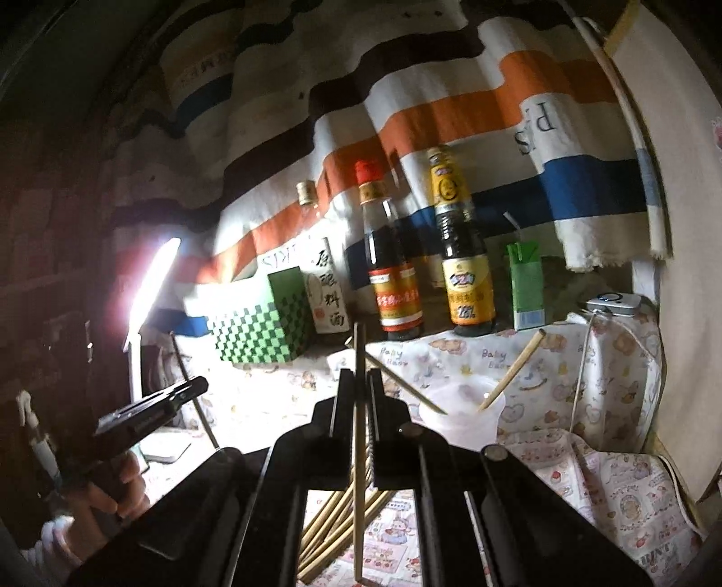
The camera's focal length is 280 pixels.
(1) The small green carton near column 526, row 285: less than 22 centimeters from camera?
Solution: No.
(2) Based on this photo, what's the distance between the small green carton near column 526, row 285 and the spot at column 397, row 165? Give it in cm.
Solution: 24.5 centimeters.
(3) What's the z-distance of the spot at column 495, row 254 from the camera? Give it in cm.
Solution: 35.0 centimeters.
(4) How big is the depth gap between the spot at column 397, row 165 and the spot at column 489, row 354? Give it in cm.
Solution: 6.3 centimeters.
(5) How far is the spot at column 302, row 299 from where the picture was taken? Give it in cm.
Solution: 43.0 centimeters.
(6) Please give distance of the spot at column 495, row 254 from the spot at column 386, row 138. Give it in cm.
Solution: 23.2 centimeters.
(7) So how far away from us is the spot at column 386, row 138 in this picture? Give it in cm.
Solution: 35.5 centimeters.
